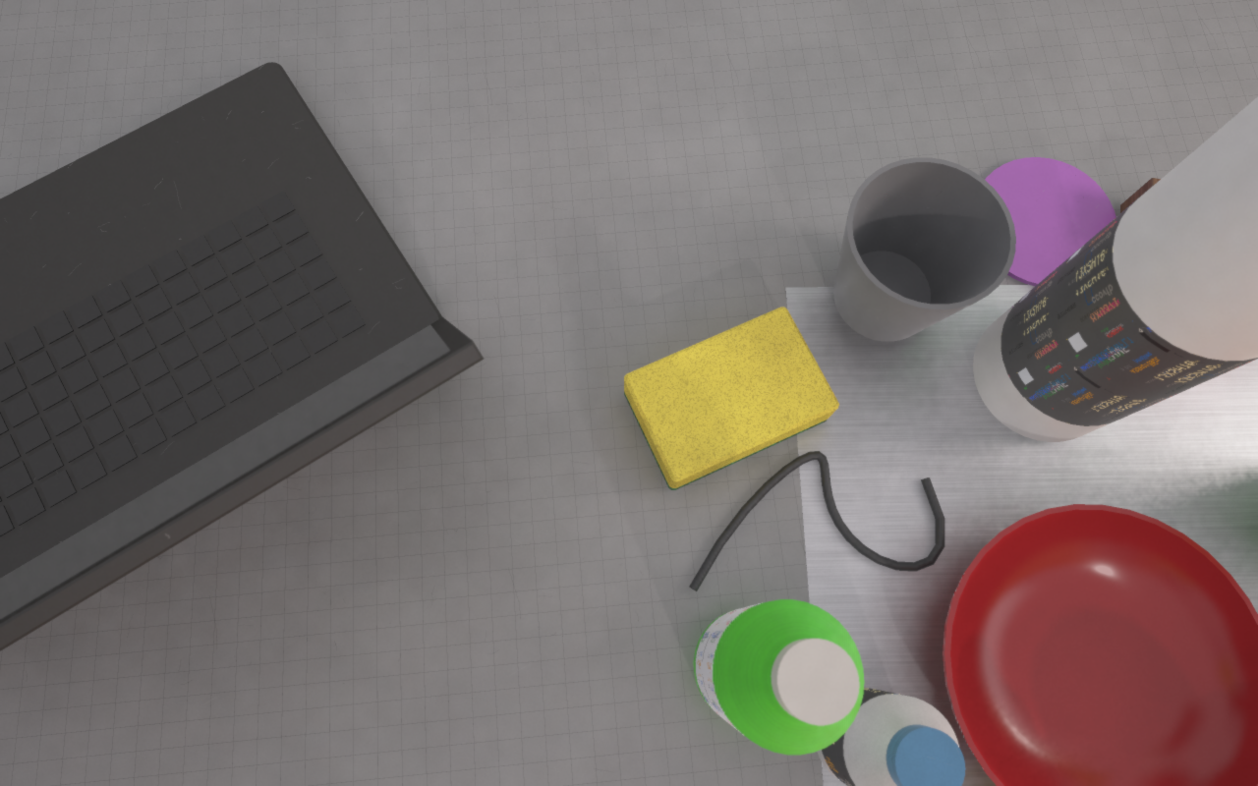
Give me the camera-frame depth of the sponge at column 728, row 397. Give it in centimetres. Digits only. 48.0
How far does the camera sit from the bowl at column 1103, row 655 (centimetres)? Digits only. 46.7
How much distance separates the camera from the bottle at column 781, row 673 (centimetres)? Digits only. 30.3
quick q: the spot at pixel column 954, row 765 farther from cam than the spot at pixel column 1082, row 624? No.
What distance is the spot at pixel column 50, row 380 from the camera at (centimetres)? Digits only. 50.0
